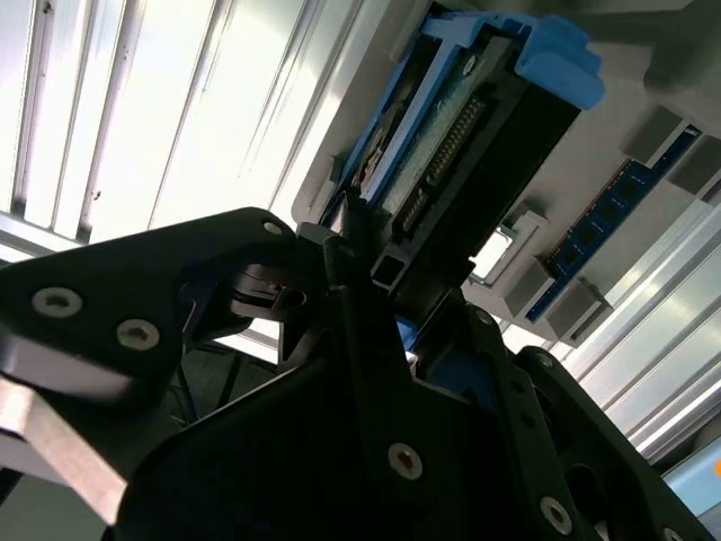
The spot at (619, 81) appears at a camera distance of 9 inches.
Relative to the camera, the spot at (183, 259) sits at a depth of 3 inches.
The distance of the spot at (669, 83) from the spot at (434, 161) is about 2 inches.
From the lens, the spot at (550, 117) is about 4 inches away.
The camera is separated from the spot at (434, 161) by 4 inches.
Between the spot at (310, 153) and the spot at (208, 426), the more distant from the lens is the spot at (310, 153).
